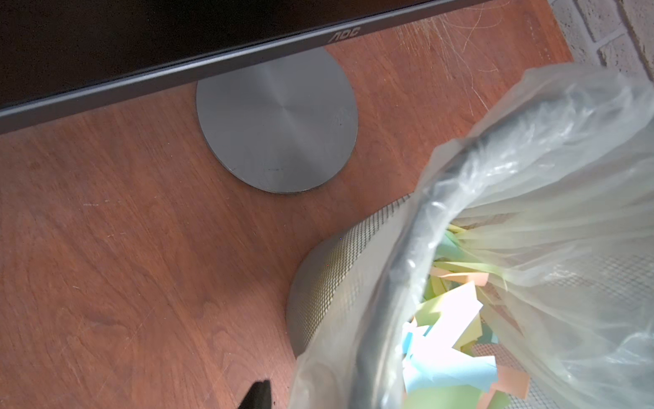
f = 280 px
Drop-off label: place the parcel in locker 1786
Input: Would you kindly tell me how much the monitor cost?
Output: The photo can't show that
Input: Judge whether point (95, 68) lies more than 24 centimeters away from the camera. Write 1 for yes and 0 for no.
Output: 0
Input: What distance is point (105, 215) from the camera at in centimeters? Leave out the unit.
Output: 27.6
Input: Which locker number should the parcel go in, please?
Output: Locker 1786
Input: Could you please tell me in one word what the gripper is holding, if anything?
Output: Nothing
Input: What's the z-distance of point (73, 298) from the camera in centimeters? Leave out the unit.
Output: 25.6
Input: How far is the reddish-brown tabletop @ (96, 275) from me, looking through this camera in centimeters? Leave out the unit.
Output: 26.4
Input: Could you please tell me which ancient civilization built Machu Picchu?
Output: The Inca
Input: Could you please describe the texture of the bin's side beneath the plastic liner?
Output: A metallic-looking mesh
